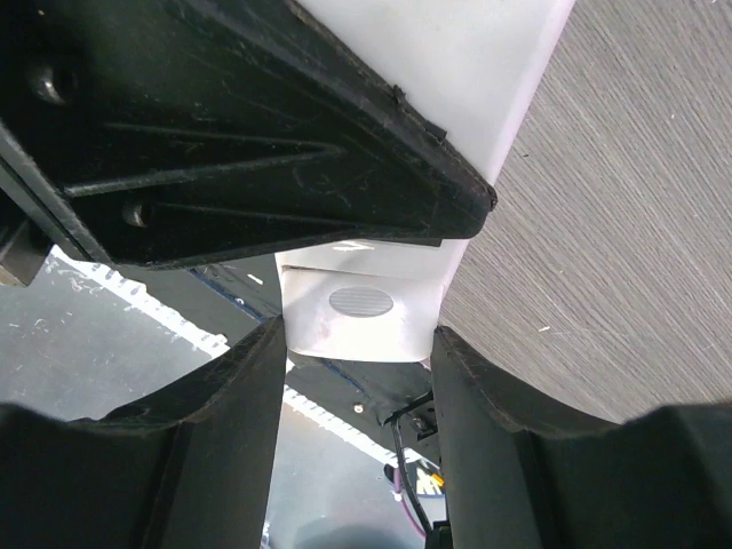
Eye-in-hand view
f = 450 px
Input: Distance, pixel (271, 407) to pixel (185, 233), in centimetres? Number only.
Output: 4.8
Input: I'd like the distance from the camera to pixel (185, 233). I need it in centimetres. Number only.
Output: 9.7
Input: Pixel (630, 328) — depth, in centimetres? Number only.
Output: 33.2
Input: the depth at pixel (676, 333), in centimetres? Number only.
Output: 33.1
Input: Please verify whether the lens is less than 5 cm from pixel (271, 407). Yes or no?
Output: No.
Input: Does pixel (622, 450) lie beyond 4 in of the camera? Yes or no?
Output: No.
